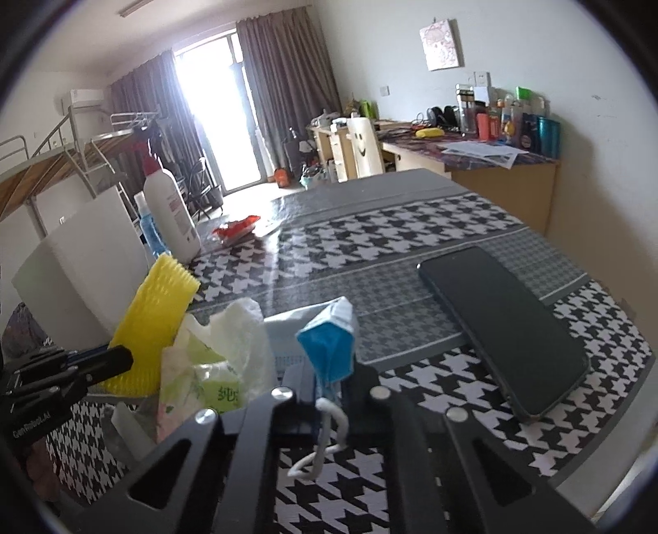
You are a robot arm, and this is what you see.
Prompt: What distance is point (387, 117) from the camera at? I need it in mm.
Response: 1836

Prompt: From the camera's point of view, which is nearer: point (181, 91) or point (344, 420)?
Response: point (344, 420)

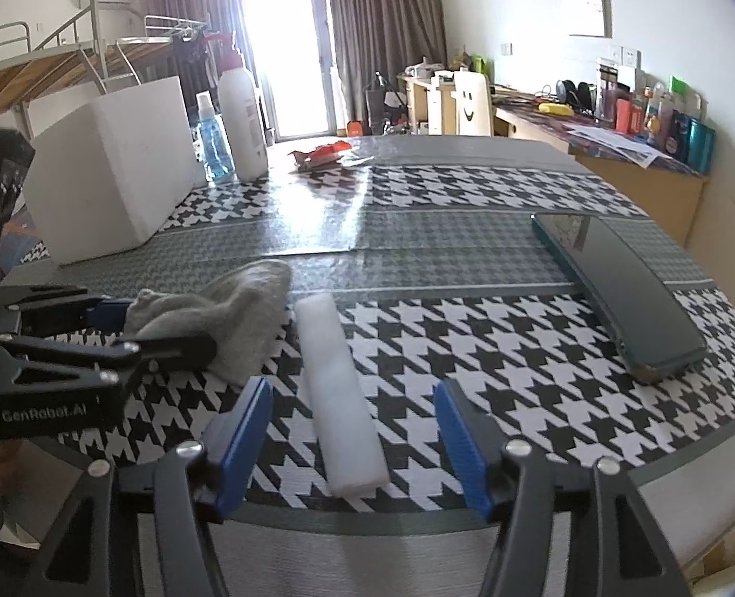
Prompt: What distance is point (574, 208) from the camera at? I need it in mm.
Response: 271

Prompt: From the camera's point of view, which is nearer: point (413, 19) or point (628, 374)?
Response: point (628, 374)

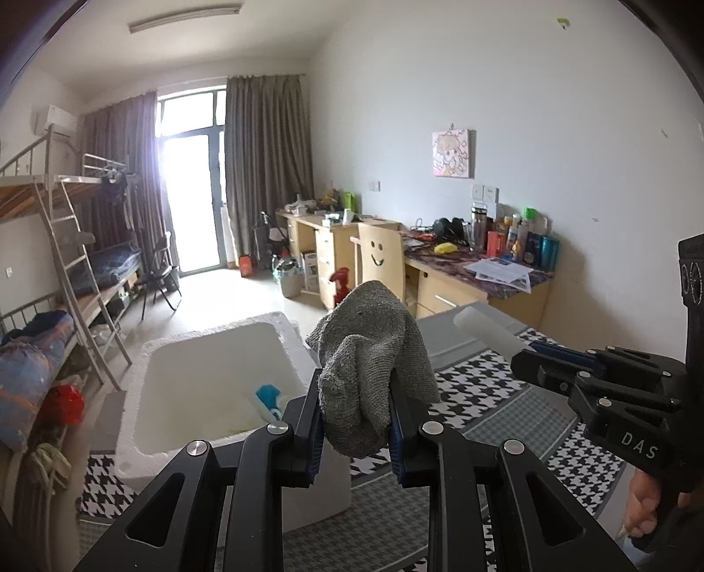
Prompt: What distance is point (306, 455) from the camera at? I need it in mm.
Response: 71

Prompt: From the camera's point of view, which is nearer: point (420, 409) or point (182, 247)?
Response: point (420, 409)

